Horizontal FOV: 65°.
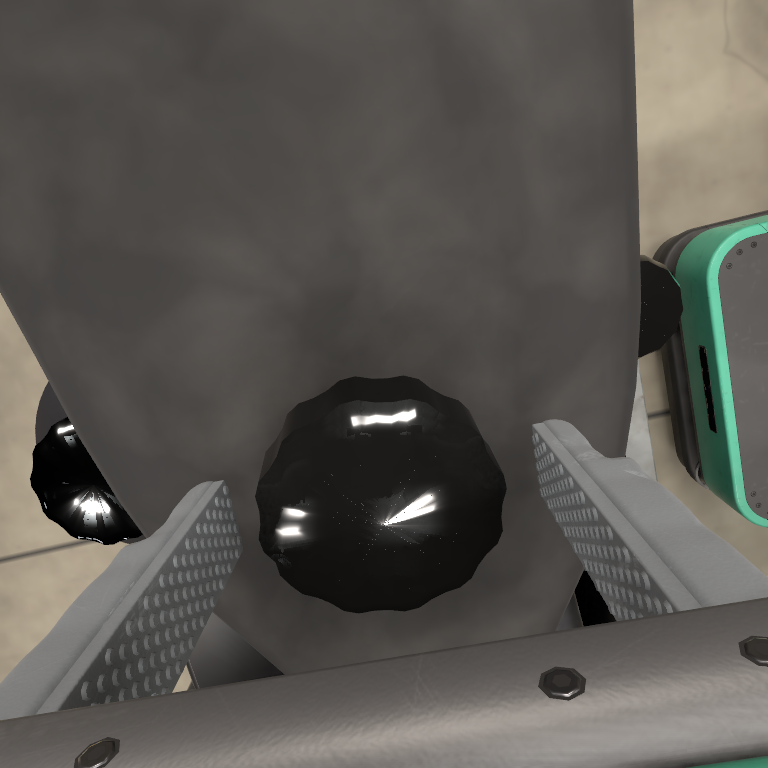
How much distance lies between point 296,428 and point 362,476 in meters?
0.022

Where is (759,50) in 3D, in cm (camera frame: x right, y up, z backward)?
(63.2, 56.1, -100.8)

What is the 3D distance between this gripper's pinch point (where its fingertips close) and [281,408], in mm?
44

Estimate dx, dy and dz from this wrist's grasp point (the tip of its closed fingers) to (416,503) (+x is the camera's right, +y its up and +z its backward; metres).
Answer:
(0.009, -0.001, 0.019)

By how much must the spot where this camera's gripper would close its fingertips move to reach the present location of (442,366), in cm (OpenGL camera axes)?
(1.9, 3.7, -1.1)

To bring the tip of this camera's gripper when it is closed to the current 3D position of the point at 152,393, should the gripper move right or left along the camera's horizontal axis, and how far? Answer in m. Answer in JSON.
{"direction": "left", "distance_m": 0.077}

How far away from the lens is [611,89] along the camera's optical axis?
0.174 metres

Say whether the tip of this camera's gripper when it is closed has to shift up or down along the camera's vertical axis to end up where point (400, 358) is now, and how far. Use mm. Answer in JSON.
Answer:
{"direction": "up", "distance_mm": 40}

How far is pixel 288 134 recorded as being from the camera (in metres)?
0.167

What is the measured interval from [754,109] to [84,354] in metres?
1.200

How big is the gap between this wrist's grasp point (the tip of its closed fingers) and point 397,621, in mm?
64

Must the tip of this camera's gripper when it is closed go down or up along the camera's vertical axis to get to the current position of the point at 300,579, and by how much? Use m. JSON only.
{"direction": "down", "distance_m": 0.024}

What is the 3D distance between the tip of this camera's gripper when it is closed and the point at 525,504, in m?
0.056

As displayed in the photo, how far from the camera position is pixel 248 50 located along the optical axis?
0.517 ft

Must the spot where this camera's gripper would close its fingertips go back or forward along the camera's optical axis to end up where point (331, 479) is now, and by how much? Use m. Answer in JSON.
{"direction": "back", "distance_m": 0.023}

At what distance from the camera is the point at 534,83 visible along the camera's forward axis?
16.7cm

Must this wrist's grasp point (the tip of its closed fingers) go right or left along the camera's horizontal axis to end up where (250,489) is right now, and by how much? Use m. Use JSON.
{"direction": "left", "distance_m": 0.046}

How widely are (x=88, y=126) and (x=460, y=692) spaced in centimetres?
17.1

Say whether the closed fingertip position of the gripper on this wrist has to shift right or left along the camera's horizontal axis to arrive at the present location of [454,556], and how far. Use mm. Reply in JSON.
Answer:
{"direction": "right", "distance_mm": 20}

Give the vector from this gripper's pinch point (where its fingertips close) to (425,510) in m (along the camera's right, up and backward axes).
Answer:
(0.012, -0.003, 0.018)
